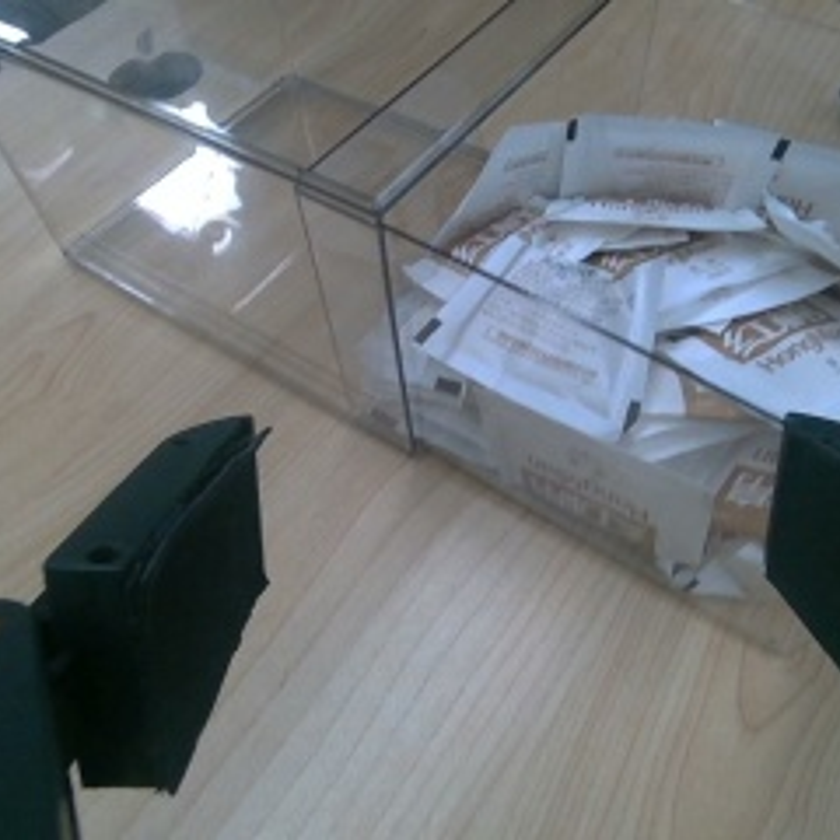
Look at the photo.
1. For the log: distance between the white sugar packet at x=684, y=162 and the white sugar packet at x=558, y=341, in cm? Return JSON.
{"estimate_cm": 9.1}
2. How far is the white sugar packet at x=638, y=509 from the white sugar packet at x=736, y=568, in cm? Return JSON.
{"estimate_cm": 3.1}
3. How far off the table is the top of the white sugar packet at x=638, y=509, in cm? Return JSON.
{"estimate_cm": 5.2}
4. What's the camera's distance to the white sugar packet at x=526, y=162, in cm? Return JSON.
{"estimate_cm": 25.2}
